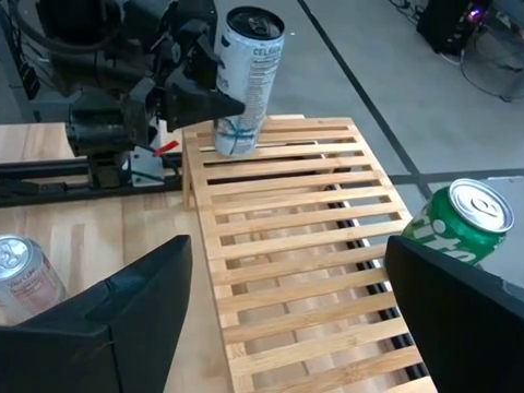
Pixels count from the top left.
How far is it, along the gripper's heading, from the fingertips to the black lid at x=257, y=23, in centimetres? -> 25.9 cm along the approach axis.
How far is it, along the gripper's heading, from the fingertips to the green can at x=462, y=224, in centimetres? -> 15.7 cm along the approach axis.
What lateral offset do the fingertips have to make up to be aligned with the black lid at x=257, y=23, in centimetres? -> Close to 1.9 cm to the left.
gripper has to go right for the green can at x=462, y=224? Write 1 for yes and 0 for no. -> 1
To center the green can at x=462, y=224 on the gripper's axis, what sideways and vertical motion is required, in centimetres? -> Shift 14.4 cm to the right and 6.5 cm down.
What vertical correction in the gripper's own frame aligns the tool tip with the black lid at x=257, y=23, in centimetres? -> The TCP, moving up or down in the gripper's frame to center on the black lid at x=257, y=23, needs to go 8.7 cm up.
